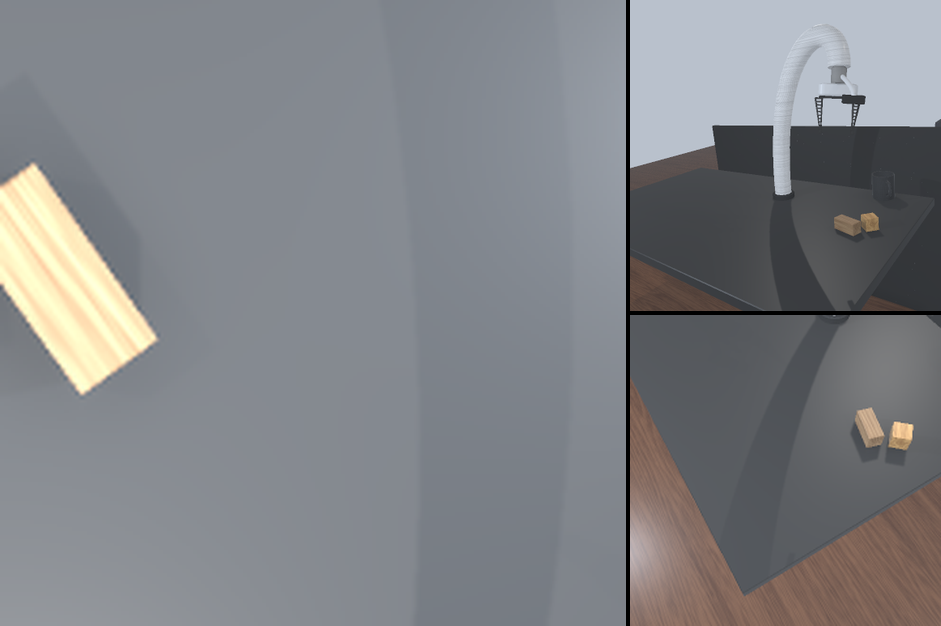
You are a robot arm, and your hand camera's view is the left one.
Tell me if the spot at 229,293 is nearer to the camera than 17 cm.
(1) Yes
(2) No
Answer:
(2)
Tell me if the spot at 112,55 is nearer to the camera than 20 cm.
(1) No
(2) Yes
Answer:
(1)
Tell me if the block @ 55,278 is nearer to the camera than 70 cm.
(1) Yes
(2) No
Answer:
(1)
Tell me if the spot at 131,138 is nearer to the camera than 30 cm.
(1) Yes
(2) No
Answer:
(2)
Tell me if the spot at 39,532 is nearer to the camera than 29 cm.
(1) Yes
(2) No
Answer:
(2)
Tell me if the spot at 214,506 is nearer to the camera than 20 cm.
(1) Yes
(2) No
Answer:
(2)
